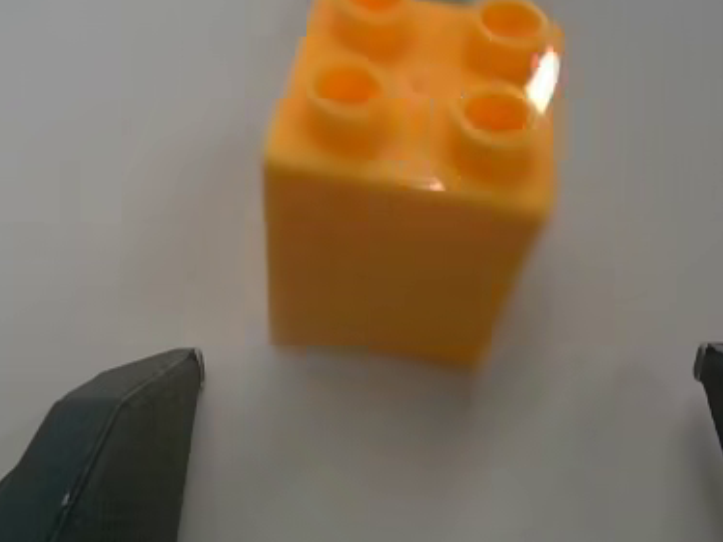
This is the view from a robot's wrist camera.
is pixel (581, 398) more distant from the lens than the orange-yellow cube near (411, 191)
yes
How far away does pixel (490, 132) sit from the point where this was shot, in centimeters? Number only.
8.0
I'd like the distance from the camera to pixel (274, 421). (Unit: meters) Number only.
0.099
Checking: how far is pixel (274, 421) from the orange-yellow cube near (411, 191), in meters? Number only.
0.038
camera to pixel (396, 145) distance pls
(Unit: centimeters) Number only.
8.1
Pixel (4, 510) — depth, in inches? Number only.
2.4
